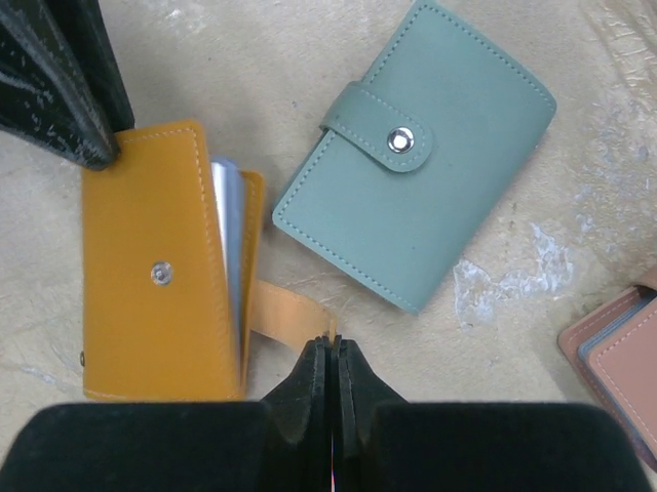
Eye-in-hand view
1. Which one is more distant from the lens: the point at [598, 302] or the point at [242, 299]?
That's the point at [598, 302].
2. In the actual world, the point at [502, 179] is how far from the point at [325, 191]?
Roughly 7.2 centimeters in a straight line.
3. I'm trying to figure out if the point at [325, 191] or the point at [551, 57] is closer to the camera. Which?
It looks like the point at [325, 191] is nearer.
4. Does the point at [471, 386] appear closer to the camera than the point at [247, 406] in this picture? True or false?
false
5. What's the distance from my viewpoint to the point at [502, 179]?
Looks like 17.9 centimeters.
